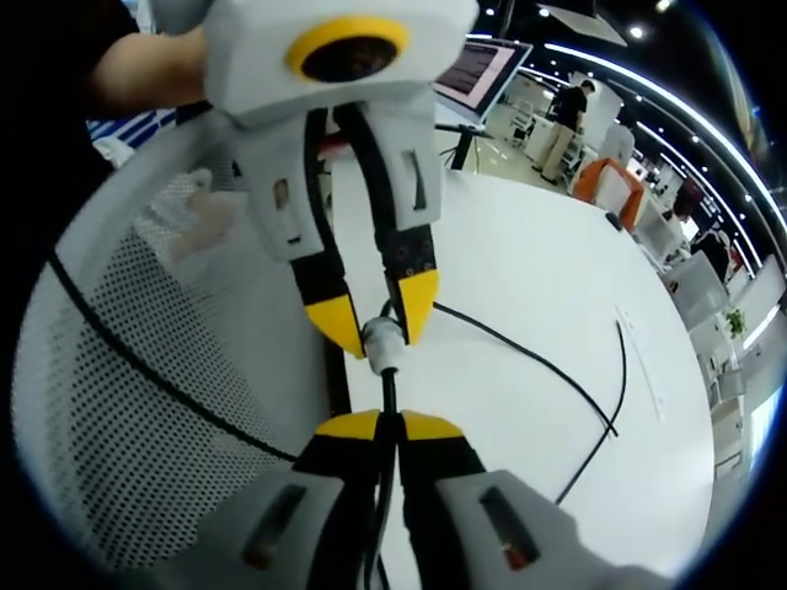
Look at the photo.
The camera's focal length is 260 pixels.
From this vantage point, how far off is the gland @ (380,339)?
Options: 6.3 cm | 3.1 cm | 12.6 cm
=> 12.6 cm
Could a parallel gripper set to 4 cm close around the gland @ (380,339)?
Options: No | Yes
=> Yes
